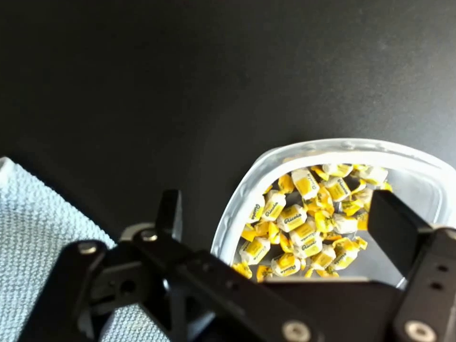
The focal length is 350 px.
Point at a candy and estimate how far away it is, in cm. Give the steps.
Location: (291, 218)
Edges: (278, 225), (305, 209)
Size in the image = √((305 − 278)² + (225 − 209)²) = 31 px
Actual size ≈ 2.4 cm
Depth = focal length × actual size ÷ size in the image = 350 × 2.4 ÷ 31 = 27.1 cm
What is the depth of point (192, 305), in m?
0.101
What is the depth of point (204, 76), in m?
0.221
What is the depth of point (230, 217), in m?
0.214
